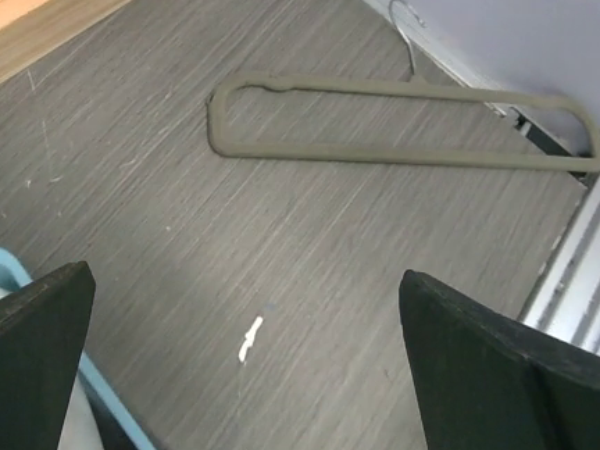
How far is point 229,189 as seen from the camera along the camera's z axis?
38.5cm

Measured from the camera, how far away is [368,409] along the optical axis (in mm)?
373

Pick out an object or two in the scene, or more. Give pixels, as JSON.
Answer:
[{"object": "grey hanger", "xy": [406, 125]}]

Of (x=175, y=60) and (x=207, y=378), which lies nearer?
(x=207, y=378)

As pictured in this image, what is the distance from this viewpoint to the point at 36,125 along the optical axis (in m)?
0.35

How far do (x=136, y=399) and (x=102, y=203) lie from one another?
12.9 cm

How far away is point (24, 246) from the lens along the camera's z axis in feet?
1.09

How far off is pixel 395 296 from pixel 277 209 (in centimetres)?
10.6

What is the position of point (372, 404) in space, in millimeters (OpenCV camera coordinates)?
(49, 121, 375)

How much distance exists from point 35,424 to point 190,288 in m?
0.25

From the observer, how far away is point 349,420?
36.7 cm

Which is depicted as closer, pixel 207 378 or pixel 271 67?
pixel 207 378

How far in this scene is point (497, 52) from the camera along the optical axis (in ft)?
1.64

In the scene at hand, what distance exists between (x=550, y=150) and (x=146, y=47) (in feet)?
1.15

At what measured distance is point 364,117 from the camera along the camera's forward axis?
0.43 metres

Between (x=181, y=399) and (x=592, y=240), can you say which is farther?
(x=592, y=240)

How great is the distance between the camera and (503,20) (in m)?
0.48

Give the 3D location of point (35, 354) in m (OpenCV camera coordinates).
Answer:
(-0.054, 0.027, 0.107)
